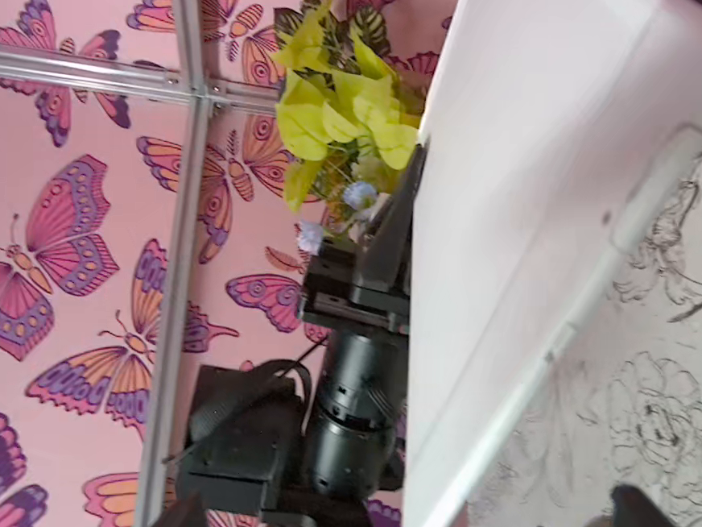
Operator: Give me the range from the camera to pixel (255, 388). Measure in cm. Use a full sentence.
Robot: Pixel (255, 388) has a depth from the camera of 32.7 cm.
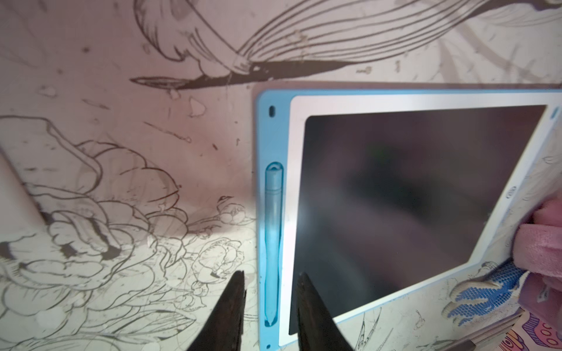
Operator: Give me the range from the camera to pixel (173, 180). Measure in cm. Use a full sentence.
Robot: Pixel (173, 180) has a depth from the camera of 9.0 cm.
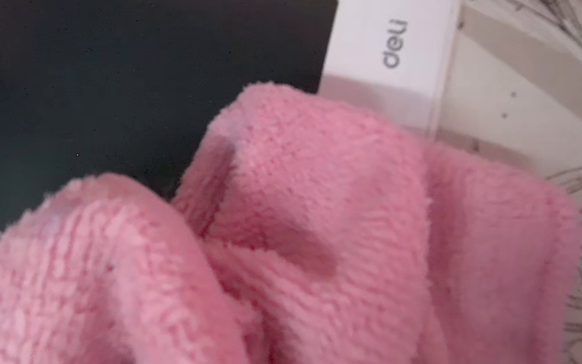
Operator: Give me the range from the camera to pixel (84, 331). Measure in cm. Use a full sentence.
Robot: Pixel (84, 331) has a depth from the camera of 7.4 cm.
